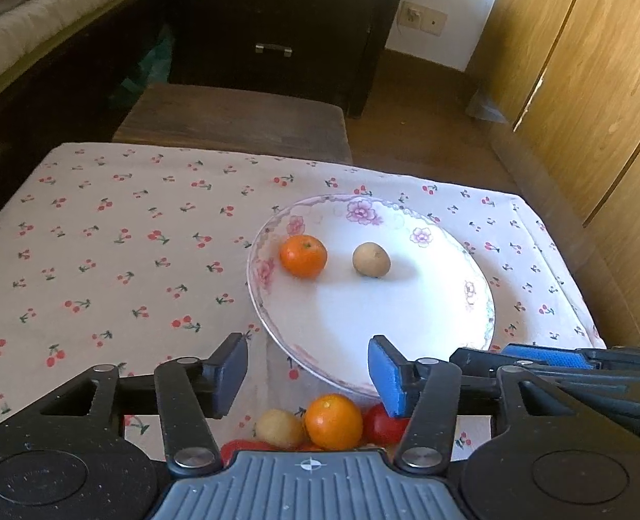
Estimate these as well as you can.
Of the surface at (x=527, y=391) and the surface at (x=528, y=234), the shallower in depth is the surface at (x=527, y=391).
The depth at the surface at (x=95, y=416) is 6.7 centimetres.
The surface at (x=483, y=68) is more remote from the camera than the surface at (x=42, y=145) by 80.9 centimetres.
From the camera's viewpoint, the closer of the surface at (x=147, y=227) and the surface at (x=272, y=359) is the surface at (x=272, y=359).
